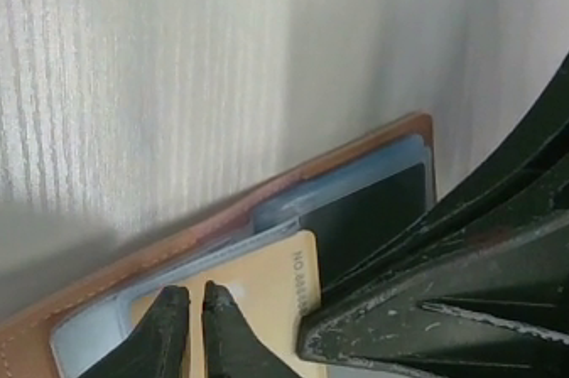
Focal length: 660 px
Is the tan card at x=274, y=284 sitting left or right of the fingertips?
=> Right.
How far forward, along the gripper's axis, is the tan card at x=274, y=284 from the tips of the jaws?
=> Roughly 0.9 inches.
